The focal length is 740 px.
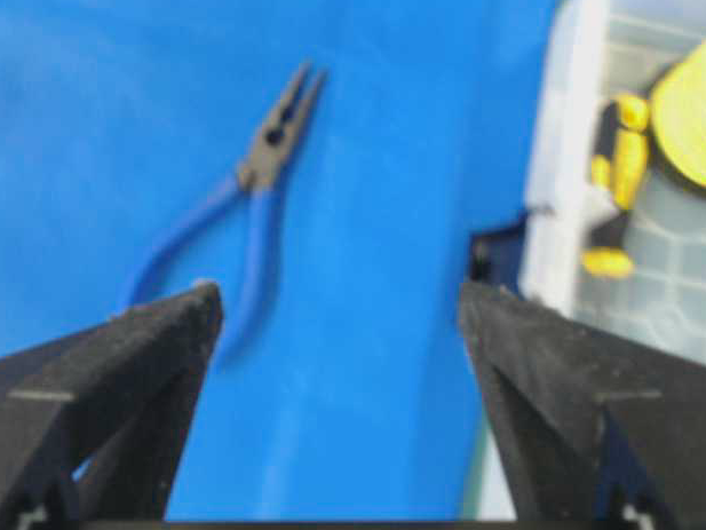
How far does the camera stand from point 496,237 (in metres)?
0.33

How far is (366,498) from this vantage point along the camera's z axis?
12.67 inches

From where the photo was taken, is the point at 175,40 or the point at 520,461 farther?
the point at 175,40

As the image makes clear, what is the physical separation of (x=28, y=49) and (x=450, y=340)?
0.25m

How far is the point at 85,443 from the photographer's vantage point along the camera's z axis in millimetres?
89

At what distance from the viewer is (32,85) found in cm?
36.4

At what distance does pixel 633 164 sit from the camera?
342 millimetres

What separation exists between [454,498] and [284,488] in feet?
0.24

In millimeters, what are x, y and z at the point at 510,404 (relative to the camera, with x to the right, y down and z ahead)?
(28, 24, 130)

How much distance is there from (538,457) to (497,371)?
0.71 inches

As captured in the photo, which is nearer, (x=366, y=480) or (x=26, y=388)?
(x=26, y=388)

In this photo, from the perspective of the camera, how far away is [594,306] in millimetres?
351

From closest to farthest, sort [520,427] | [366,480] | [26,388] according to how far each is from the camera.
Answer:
[26,388] → [520,427] → [366,480]

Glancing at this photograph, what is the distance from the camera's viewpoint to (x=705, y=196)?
36.6 cm

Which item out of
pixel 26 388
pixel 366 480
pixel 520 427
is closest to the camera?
pixel 26 388

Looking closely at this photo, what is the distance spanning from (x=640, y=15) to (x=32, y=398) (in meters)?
0.36

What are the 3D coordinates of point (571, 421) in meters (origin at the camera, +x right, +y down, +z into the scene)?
(0.029, 0.021, 0.100)

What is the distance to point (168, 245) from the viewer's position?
13.48 inches

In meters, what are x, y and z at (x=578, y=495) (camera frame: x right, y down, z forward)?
(0.035, 0.036, 0.117)

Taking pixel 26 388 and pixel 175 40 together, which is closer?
pixel 26 388

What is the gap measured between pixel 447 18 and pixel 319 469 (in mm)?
229

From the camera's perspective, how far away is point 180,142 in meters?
0.36
